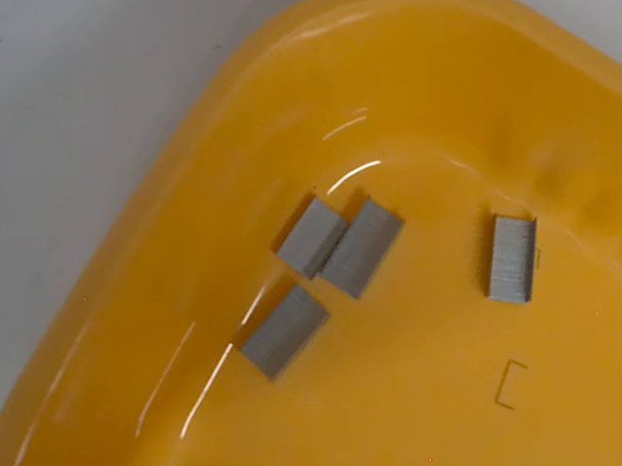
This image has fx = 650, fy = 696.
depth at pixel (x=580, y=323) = 18.1 cm.
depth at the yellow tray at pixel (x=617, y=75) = 13.2 cm.
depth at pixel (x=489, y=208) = 19.1 cm.
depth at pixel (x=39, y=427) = 13.2 cm.
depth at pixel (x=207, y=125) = 13.9 cm.
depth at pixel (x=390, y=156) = 19.5 cm.
